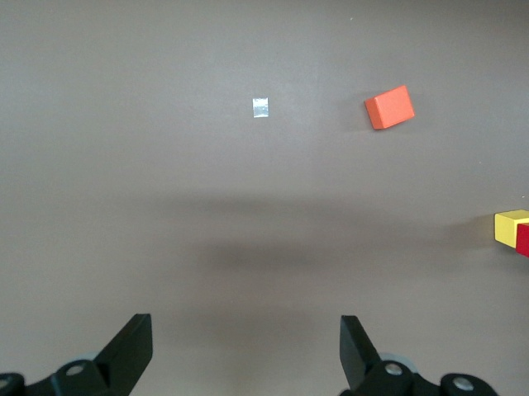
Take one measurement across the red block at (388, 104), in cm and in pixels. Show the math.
True size ~ 4.9 cm
Edges: (384, 92), (396, 123)
Size in pixels = sqrt((396 - 384)**2 + (123 - 92)**2) = 33 px
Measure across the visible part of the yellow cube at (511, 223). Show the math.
True size ~ 5.9 cm
Edges: (511, 211), (511, 246)
Size in pixels = 246 - 211 = 35 px
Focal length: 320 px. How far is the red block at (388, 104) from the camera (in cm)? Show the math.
Distance = focal length * true size / size in pixels = 320 * 4.9 / 33 = 47.5 cm
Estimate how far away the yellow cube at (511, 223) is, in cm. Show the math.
Distance = focal length * true size / size in pixels = 320 * 5.9 / 35 = 53.9 cm
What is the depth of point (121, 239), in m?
0.554
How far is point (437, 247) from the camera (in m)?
0.563
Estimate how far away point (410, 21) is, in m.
0.494
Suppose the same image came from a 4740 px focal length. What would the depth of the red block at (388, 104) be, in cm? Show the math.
Distance = focal length * true size / size in pixels = 4740 * 4.9 / 33 = 703.8 cm
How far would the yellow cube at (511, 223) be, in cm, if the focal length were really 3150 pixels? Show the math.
Distance = focal length * true size / size in pixels = 3150 * 5.9 / 35 = 531.0 cm
